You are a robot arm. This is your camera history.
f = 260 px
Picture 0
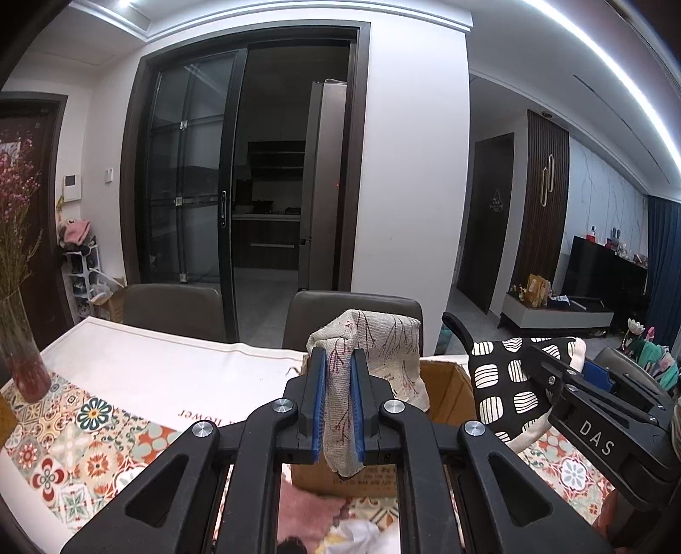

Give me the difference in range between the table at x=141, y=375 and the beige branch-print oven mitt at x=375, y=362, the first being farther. 0.299 m
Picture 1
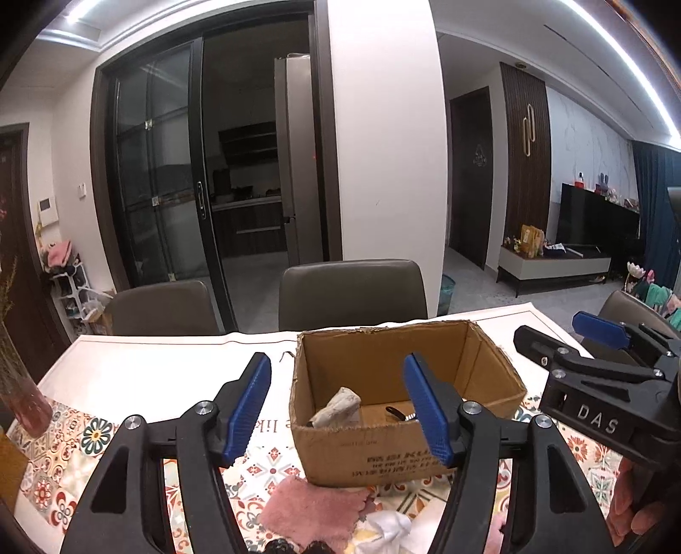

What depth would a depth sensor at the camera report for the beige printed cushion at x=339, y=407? 0.259 m
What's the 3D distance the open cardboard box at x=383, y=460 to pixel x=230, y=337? 0.465 m
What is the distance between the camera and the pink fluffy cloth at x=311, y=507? 0.212 m
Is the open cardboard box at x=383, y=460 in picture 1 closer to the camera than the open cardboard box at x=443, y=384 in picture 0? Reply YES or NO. YES
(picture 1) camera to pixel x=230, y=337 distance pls 0.572 m
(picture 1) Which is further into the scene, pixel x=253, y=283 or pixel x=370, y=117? pixel x=253, y=283
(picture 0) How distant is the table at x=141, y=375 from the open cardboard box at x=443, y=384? 0.615 m
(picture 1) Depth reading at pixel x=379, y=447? 0.205 m
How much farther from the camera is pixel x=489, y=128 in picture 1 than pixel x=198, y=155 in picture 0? 0.774 m
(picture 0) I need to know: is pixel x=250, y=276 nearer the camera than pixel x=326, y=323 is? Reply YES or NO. NO
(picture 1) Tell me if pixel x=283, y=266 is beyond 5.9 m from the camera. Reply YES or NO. NO
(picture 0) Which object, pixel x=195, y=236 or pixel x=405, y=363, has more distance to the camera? pixel x=195, y=236
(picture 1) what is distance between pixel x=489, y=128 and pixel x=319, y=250 2.325 m
